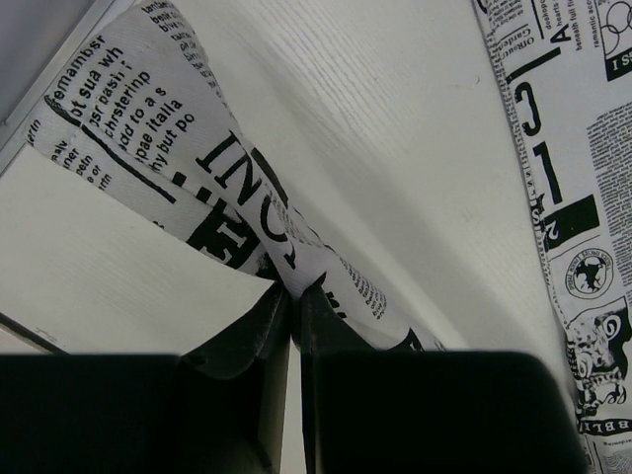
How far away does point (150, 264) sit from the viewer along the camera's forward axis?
0.31m

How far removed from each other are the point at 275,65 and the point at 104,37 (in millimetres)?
183

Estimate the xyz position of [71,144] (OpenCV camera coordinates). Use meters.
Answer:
(-0.063, -0.026, 0.100)

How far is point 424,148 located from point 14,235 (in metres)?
0.32

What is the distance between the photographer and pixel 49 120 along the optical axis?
0.319ft

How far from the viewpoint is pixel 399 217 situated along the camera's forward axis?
0.30m

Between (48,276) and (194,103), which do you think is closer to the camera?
(194,103)

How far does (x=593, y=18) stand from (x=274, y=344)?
31.3 centimetres

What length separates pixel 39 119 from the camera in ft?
0.32

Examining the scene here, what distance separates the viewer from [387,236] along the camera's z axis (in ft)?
1.01

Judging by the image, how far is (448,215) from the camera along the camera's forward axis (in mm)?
306

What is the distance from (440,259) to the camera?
0.32m

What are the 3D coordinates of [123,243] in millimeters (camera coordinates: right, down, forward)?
(-146, 0, 298)

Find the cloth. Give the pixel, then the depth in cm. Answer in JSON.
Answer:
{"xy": [248, 189], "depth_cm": 11.3}

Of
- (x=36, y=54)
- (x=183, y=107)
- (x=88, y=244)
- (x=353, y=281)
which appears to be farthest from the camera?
(x=88, y=244)

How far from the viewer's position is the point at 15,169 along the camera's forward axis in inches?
10.76

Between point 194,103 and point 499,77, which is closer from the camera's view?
point 194,103

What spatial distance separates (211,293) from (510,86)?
275 mm
